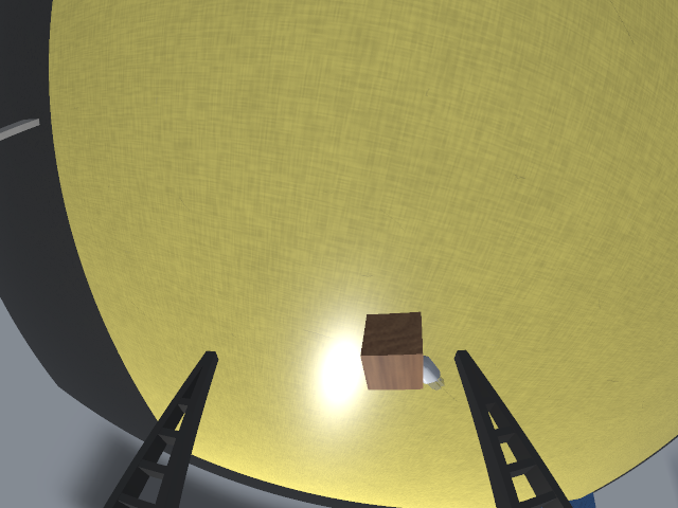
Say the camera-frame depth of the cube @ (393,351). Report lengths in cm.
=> 19.2 centimeters
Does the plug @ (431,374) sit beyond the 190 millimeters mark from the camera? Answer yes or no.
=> Yes
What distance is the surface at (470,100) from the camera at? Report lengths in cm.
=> 14.1 centimeters
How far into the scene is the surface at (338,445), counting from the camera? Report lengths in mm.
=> 365 millimeters
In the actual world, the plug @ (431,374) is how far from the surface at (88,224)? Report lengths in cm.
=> 34.7 centimeters
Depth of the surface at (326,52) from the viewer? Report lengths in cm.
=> 14.0 centimeters
